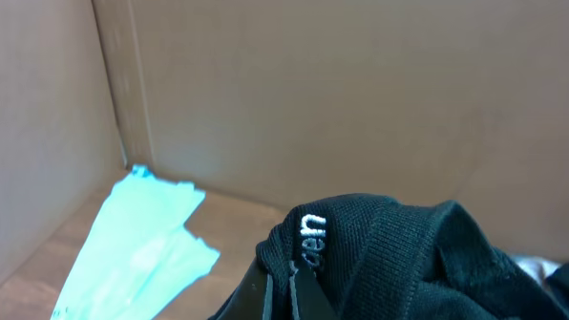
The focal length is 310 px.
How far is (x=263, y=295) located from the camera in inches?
2.61

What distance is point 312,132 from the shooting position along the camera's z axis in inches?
28.86

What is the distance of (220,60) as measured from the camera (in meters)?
0.67

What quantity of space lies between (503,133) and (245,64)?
561 millimetres

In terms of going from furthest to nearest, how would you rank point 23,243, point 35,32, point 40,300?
point 23,243, point 40,300, point 35,32

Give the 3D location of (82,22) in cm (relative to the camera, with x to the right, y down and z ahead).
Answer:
(-43.6, -29.7, 66.0)

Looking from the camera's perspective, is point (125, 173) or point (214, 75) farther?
point (125, 173)

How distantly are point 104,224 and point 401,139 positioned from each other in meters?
0.74

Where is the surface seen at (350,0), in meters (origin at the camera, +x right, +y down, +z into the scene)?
(0.117, -0.282, 0.545)

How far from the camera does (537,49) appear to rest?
0.53 m

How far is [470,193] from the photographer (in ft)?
2.50

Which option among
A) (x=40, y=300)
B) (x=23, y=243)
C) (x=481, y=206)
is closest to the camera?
(x=40, y=300)

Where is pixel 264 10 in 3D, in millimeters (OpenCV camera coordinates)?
(-37, -283, 586)

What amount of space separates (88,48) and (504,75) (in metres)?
0.87

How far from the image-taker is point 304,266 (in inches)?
3.21

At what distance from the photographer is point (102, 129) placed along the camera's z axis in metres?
0.81

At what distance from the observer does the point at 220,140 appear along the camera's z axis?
0.81 m

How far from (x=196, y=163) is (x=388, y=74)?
561 millimetres

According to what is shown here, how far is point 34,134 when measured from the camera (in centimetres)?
61.8

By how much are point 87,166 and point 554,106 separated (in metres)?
1.05

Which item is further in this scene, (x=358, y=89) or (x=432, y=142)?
(x=432, y=142)

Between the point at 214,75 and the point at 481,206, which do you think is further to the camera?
the point at 481,206

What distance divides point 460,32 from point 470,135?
8.97 inches
